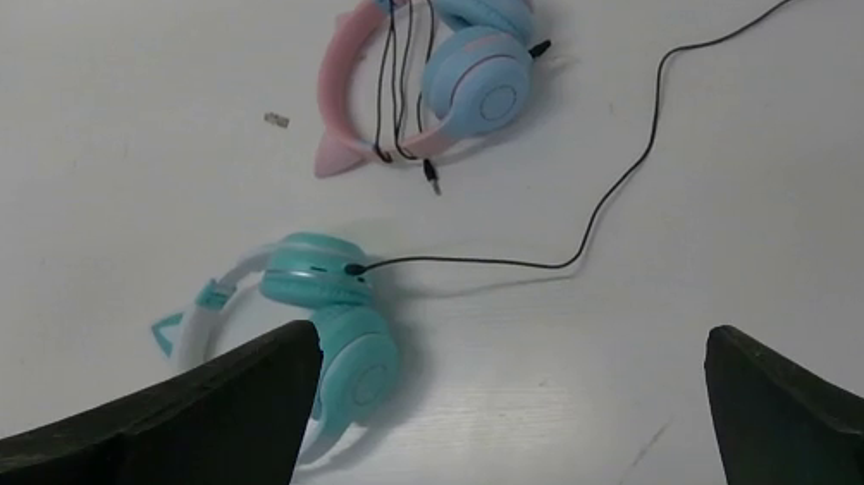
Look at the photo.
The breadth of the ear cup near 479,73 is about 8.6 cm.
